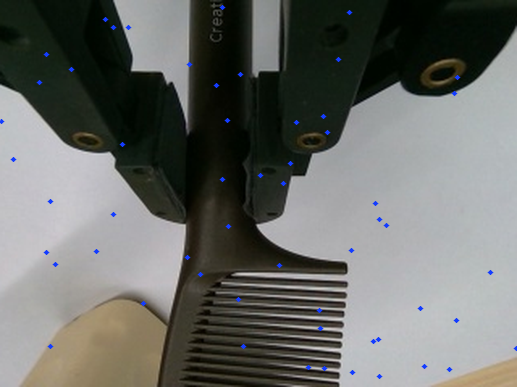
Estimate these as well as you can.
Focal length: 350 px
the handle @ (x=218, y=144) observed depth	95 mm
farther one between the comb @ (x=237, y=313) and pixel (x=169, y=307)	pixel (x=169, y=307)
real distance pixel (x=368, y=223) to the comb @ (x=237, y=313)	125 mm
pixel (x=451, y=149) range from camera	177 mm
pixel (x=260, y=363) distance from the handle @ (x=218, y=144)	59 mm
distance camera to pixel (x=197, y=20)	96 mm
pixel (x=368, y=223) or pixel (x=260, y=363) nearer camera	pixel (x=260, y=363)
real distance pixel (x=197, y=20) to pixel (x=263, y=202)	54 mm
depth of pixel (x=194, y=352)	94 mm
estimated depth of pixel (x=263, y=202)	93 mm
